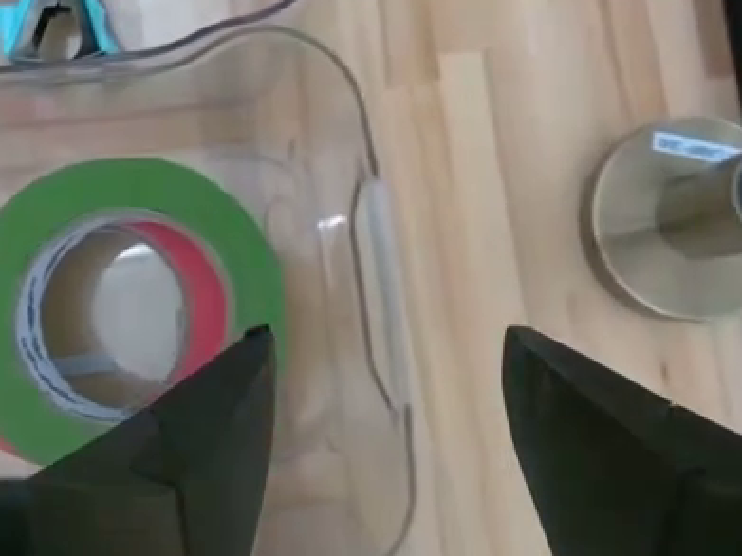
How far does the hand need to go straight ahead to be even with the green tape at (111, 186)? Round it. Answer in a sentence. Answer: To be level with the green tape at (111, 186), the gripper must still advance 0.13 m.
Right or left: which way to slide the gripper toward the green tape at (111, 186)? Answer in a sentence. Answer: From the hand's current position, the green tape at (111, 186) is to the left.
